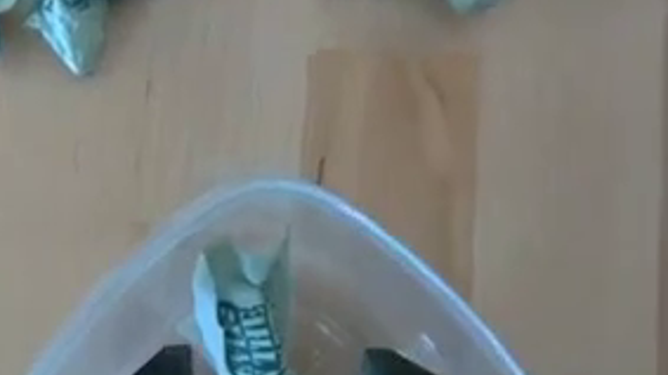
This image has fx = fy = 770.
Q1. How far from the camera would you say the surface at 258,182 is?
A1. 0.195 m

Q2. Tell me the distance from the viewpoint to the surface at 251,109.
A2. 0.198 m

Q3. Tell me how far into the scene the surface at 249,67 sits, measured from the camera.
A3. 0.200 m

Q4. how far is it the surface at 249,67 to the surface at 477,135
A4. 0.060 m

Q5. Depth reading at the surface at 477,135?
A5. 0.199 m

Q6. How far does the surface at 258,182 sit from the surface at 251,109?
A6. 0.019 m

